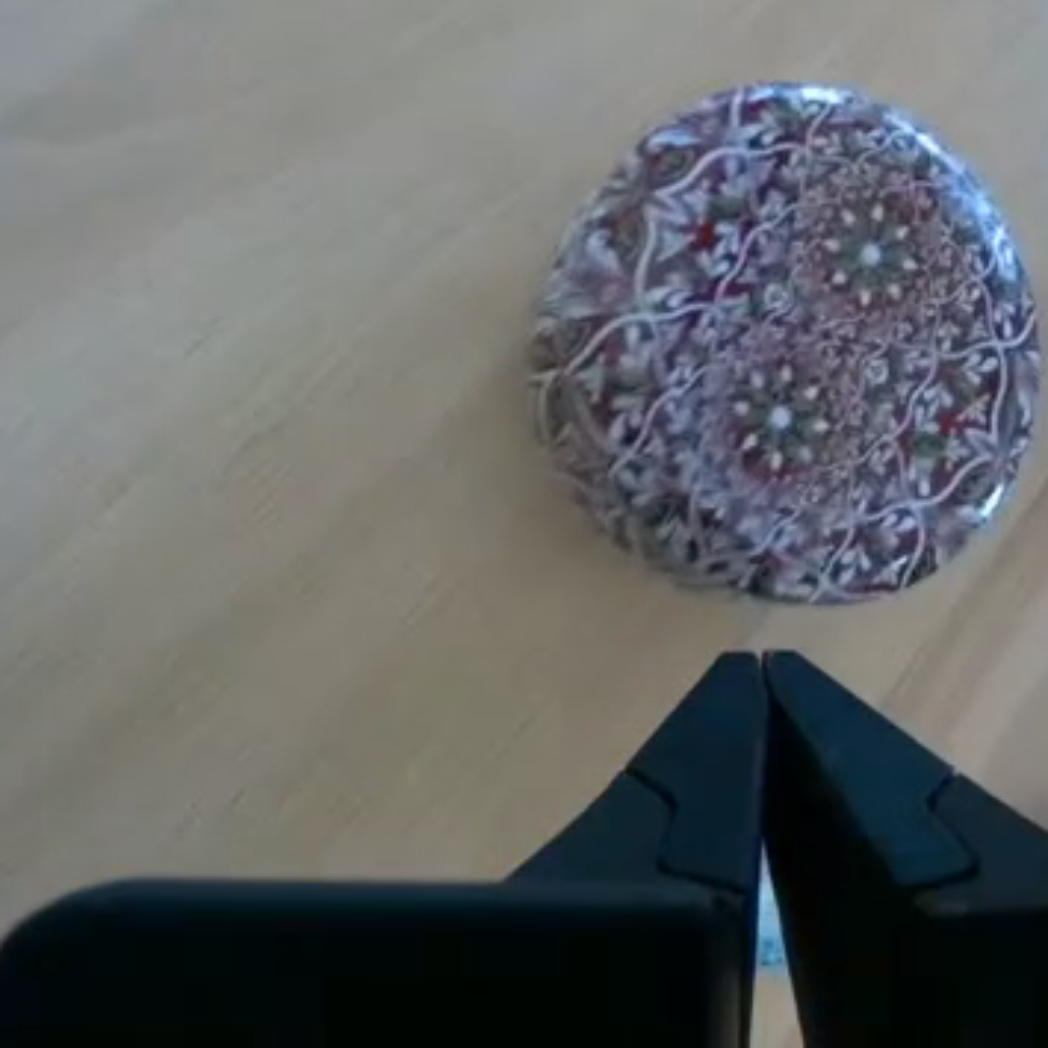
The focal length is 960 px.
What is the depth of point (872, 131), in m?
0.112
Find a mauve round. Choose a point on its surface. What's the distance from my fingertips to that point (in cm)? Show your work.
Where the fingertips would meet: pixel (753, 693), depth ≈ 11.0 cm
Mauve round: pixel (789, 340), depth ≈ 10.9 cm
Ahead = object depth - fingertip depth = 10.9 - 11.0 = -0.1 cm
Right of the fingertips ≈ 0.4 cm
Down from the fingertips ≈ -4.0 cm
Distance = √(ahead² + right² + down²) = √((-0.1)² + 0.4² + (-4.0)²) = 4.0 cm
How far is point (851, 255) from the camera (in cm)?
11.2
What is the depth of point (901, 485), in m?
0.113
